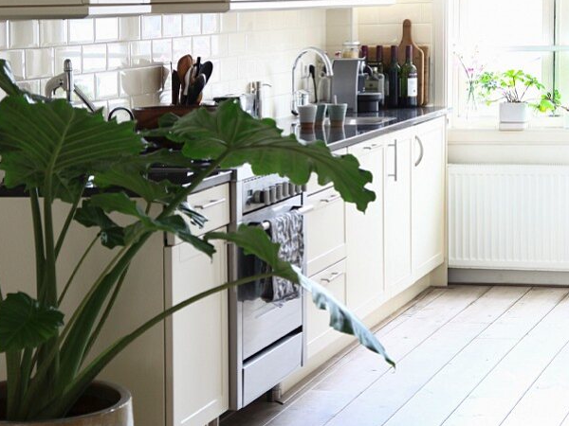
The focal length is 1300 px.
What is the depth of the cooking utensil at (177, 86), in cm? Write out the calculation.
Endpoints: (175, 70), (175, 106)
Physical span ≈ 14.7 cm
Span in pixels = 106 - 70 = 36 px
Distance = focal length · physical span / span in pixels = 1300 · 14.7 / 36 = 530.8 cm
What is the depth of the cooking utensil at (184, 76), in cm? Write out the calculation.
Endpoints: (189, 54), (178, 102)
Physical span ≈ 20.4 cm
Span in pixels = √((189 - 178)² + (102 - 54)²) = 49 px
Distance = focal length · physical span / span in pixels = 1300 · 20.4 / 49 = 541.2 cm
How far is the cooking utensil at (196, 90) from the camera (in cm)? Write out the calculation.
Endpoints: (200, 74), (191, 107)
Physical span ≈ 13.9 cm
Span in pixels = √((200 - 191)² + (107 - 74)²) = 34 px
Distance = focal length · physical span / span in pixels = 1300 · 13.9 / 34 = 531.5 cm
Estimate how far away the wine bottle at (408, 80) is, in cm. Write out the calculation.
Endpoints: (409, 44), (409, 108)
Physical span ≈ 34.8 cm
Span in pixels = 108 - 44 = 64 px
Distance = focal length · physical span / span in pixels = 1300 · 34.8 / 64 = 706.9 cm
